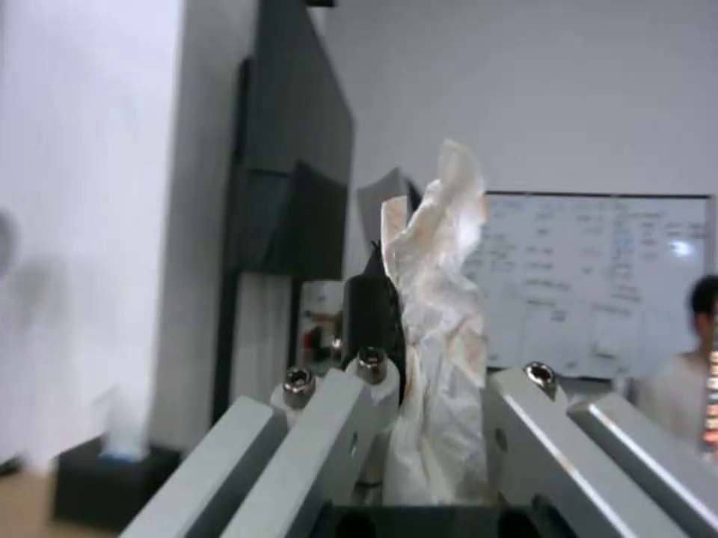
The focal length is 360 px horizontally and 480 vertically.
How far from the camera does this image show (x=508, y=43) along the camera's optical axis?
269.7 centimetres

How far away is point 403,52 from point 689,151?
2.05 metres

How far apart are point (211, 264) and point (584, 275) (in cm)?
254.9

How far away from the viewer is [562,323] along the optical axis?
8.665 feet

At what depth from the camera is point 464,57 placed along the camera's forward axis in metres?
2.75

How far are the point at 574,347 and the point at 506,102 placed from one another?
4.694 feet

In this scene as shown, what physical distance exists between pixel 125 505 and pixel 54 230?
0.54 metres

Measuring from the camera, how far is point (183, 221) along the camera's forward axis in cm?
87.6

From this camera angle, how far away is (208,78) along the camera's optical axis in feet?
2.99

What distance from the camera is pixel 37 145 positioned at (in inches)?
34.73

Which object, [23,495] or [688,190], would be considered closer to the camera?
[23,495]

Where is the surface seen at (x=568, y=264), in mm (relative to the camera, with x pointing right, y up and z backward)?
(1491, 19, -2585)

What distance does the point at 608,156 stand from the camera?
253.6 cm

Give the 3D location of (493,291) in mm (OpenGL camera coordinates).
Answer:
(999, -126, -2710)

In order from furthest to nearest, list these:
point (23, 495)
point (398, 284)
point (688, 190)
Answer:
point (688, 190)
point (23, 495)
point (398, 284)

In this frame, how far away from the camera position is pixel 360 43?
292.0 cm

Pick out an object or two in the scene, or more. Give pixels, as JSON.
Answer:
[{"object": "crumpled white tissue", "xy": [437, 246]}]

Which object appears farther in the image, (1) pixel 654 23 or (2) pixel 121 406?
(1) pixel 654 23
